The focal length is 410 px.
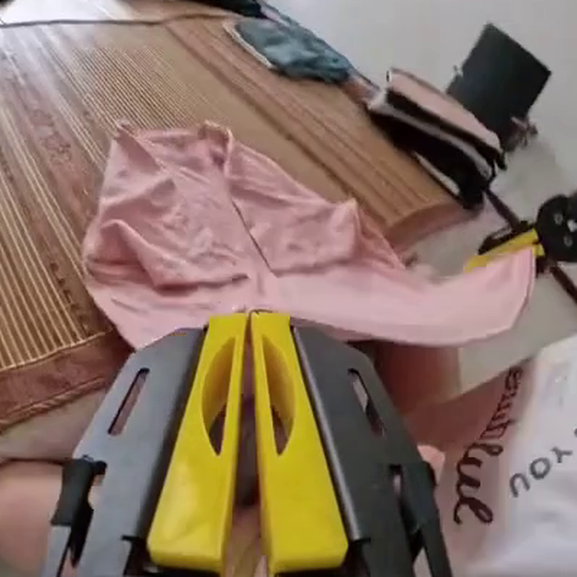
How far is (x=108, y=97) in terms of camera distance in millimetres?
868

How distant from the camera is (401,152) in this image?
1.256 m

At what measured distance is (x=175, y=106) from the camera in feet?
3.100

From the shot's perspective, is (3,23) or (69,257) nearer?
(69,257)

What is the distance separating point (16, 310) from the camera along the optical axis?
49.2 cm

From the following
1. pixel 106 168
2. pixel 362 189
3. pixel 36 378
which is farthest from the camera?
pixel 362 189

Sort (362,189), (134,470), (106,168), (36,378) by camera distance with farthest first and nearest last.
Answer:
1. (362,189)
2. (106,168)
3. (36,378)
4. (134,470)

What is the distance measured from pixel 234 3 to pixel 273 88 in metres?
0.667

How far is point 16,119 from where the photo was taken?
708mm

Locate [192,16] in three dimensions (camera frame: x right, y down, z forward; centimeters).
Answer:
(-34.1, -105.5, 135.5)

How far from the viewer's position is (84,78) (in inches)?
34.73

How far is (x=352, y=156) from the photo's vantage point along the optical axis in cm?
109.6

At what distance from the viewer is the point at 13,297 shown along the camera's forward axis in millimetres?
500

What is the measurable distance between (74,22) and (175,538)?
5.001 feet

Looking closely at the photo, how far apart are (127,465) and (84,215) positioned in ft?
2.186

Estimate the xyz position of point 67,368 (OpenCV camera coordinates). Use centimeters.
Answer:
(-29.1, 10.3, 47.9)

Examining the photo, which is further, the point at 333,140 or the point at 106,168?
the point at 333,140

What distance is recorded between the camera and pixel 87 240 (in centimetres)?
60.2

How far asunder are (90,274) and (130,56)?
2.678 feet

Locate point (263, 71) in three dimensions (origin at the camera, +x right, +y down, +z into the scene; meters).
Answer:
(-0.070, -0.718, 1.248)

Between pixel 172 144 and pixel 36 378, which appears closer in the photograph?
pixel 36 378

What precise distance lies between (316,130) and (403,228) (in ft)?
1.231

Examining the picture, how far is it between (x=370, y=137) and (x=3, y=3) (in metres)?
1.368
